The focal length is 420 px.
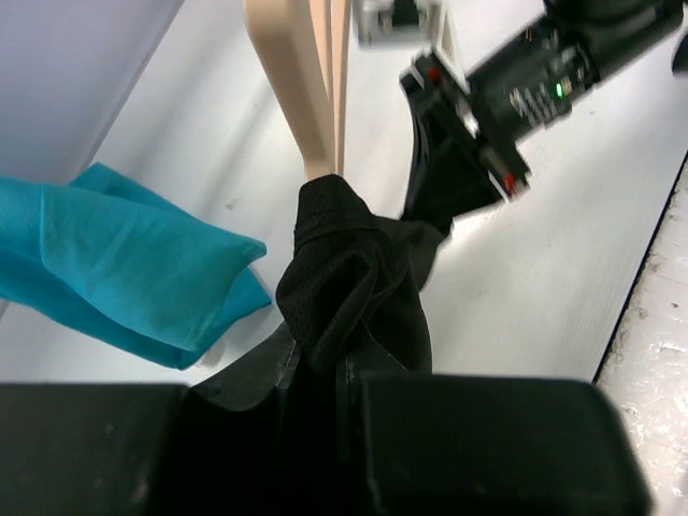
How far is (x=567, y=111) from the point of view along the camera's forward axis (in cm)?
25.2

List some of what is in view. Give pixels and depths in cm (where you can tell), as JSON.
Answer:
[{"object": "hanger", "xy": [296, 86]}, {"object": "t-shirt", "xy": [348, 270], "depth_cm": 11.3}]

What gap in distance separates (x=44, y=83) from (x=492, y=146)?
0.600m

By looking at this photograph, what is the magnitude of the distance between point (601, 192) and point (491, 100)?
0.820 ft

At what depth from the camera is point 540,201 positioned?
1.424 ft

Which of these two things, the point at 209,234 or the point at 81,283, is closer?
the point at 81,283

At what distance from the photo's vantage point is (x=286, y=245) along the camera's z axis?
0.502m

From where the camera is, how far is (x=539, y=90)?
0.785 ft

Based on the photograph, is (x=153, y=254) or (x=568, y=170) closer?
(x=153, y=254)

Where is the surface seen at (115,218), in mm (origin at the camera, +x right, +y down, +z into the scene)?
(-126, -26, 234)

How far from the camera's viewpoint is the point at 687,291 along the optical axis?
0.379m

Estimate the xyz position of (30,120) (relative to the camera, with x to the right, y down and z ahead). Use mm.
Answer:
(-416, -193, 558)

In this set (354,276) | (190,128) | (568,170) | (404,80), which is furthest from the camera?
(190,128)

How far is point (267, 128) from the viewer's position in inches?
21.67

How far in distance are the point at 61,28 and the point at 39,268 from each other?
49.0cm

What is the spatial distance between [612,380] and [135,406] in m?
0.446

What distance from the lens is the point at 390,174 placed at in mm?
488

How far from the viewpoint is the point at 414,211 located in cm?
31.0
